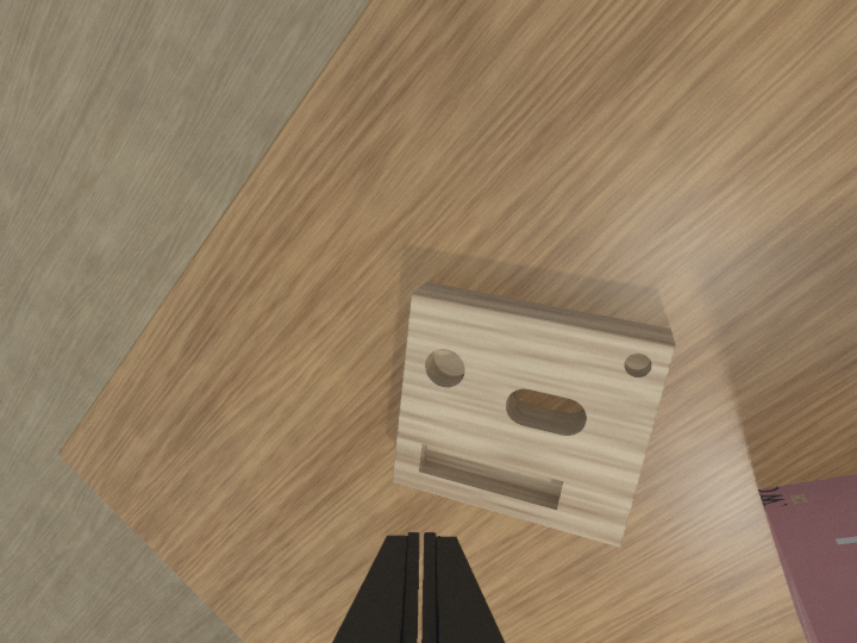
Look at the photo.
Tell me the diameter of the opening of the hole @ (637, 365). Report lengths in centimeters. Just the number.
1
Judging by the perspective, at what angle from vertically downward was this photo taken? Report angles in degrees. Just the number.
25
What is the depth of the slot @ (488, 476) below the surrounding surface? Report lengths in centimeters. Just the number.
1
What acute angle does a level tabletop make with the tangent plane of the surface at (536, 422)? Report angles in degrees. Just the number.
89
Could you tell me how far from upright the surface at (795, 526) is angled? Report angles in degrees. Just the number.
0
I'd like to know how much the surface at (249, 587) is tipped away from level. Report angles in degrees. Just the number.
0
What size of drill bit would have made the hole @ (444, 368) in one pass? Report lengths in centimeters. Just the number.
2
